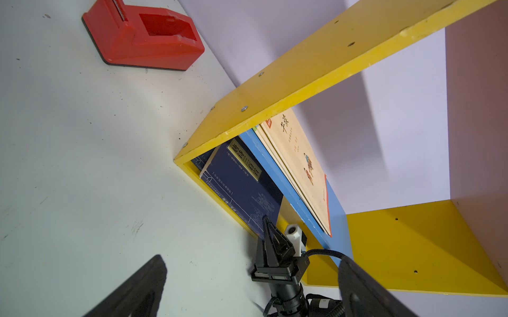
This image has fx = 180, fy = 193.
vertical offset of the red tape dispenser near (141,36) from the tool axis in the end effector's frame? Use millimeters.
121 millimeters up
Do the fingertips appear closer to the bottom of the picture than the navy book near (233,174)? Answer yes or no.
Yes
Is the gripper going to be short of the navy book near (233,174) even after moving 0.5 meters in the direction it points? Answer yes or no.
No
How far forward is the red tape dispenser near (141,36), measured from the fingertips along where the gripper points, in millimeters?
218 millimeters
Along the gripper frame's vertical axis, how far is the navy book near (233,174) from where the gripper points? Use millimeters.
81 millimeters down
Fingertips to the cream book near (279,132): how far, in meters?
0.211 meters
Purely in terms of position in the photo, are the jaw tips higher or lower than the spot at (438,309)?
Higher
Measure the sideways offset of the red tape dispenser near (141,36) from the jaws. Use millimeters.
146 millimeters to the left
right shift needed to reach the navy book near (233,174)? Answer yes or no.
No
